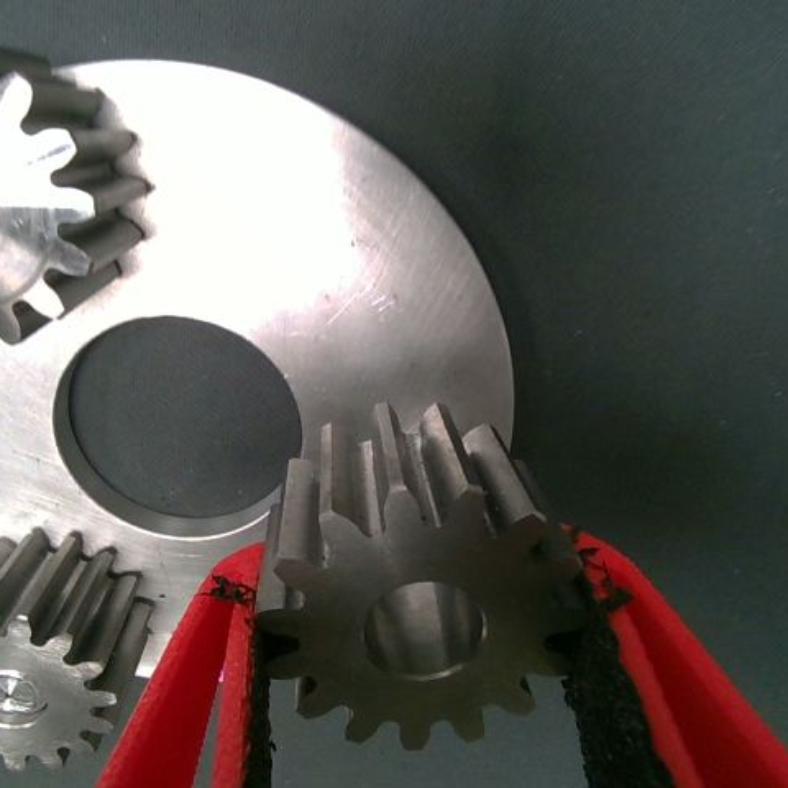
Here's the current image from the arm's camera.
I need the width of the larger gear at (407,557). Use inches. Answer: 1.5
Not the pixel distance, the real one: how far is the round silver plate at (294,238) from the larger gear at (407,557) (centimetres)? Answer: 6.6
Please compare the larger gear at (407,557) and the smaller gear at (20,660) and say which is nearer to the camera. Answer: larger gear
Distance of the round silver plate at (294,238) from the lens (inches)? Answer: 4.6
